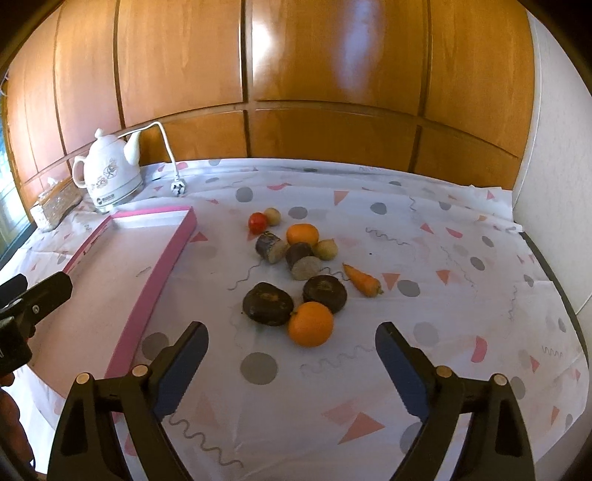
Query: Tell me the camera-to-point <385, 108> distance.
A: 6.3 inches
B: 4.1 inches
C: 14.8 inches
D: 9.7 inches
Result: C: 14.8 inches
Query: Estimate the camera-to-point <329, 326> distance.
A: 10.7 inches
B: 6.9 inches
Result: B: 6.9 inches
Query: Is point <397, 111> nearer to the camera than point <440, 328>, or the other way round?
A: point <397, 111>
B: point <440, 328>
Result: B: point <440, 328>
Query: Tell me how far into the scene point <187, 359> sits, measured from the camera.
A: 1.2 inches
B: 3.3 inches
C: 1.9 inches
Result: B: 3.3 inches
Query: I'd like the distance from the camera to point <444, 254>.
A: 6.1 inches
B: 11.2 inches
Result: B: 11.2 inches
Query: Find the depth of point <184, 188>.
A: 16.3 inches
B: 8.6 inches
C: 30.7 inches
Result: A: 16.3 inches
